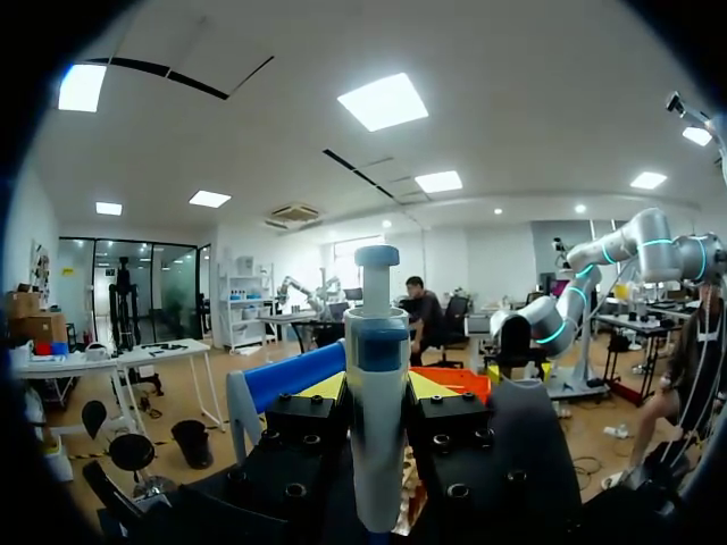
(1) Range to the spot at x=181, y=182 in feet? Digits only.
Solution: 7.4
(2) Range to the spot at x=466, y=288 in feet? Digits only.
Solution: 17.0
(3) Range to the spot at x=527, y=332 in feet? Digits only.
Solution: 1.4
